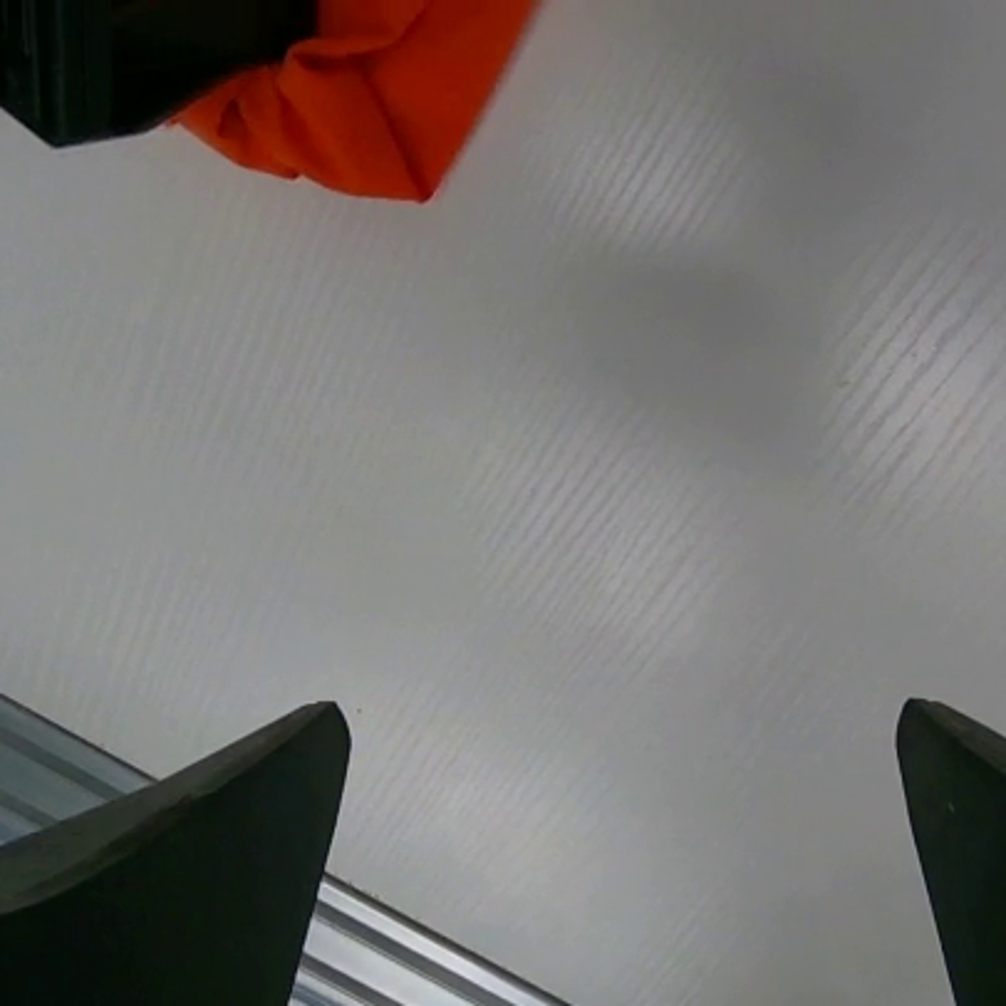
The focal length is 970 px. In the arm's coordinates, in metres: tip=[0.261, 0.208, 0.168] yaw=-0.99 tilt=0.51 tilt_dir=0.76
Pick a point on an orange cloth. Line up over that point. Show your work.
Orange cloth: pixel (367, 110)
Where the gripper would land: (676, 472)
Error right in the image ~ -0.078 m
Error up in the image ~ 0.098 m
Image right, in the arm's axes = (cos(yaw), sin(yaw)) = (cos(-0.99), sin(-0.99)) = (0.549, -0.836)
Image up, in the arm's axes = (-sin(yaw), cos(yaw)) = (0.836, 0.549)
Move = error right * image right + error up * image up = -0.078 * (0.549, -0.836) + 0.098 * (0.836, 0.549) = (0.039, 0.119) m
New position = tip + move = (0.261, 0.208) + (0.039, 0.119) = (0.300, 0.327) m
Length of the move = sqrt(0.039**2 + 0.119**2) = 0.125 m
Lined up to begin with (within 0.02 m)? 0.125 >= 0.02, so no
